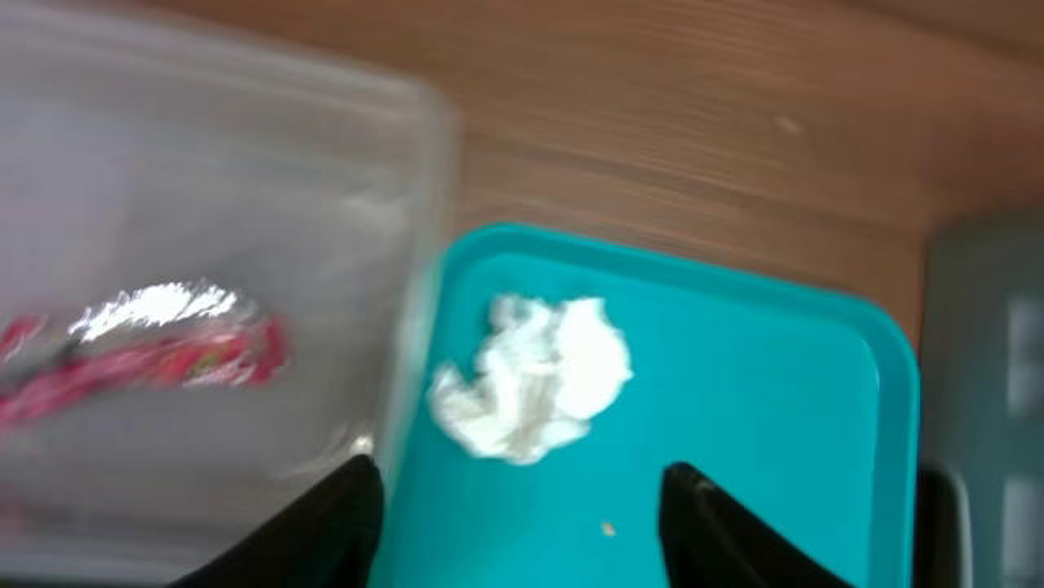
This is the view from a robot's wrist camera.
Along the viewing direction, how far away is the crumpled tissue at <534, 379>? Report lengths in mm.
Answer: 260 mm
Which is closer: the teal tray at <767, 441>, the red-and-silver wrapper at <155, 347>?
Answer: the red-and-silver wrapper
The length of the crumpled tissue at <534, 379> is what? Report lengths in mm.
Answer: 104 mm
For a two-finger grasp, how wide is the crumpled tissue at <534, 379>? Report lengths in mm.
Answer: 73 mm
